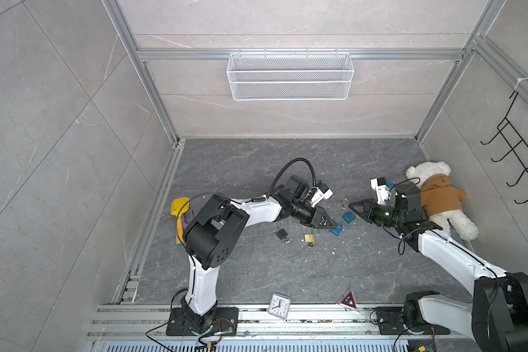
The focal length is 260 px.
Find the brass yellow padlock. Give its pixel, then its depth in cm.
(309, 238), 91.1 cm
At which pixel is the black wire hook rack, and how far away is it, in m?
(509, 153), 0.761 m
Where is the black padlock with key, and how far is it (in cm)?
(282, 234), 91.7 cm
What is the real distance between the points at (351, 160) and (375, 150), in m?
0.137
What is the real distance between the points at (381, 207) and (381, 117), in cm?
56.2
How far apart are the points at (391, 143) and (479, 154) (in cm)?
36.2
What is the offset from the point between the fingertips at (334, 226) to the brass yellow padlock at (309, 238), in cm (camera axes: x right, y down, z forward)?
-7.8, 5.7, 6.3
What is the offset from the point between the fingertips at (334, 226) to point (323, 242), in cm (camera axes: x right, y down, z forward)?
-2.9, 7.2, 5.9
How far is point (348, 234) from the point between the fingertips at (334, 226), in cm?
11.5
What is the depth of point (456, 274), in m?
0.515
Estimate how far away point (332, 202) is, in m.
1.015
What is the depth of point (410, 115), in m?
1.185
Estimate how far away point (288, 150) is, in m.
1.184
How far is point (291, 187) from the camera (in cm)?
77.3
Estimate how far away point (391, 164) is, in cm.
113.6
